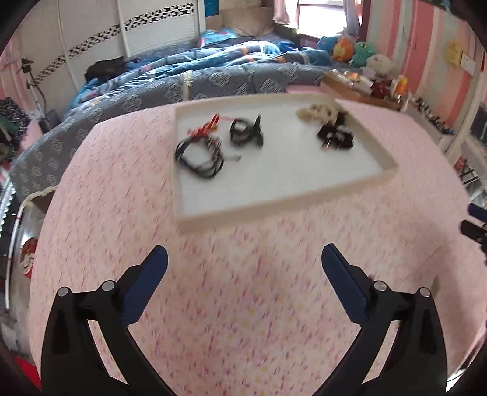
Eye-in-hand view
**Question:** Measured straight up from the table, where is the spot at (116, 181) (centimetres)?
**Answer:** 0.0cm

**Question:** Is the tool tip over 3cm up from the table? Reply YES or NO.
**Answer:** YES

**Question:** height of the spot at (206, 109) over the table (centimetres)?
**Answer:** 1.8cm

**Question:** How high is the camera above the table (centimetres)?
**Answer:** 18.7cm

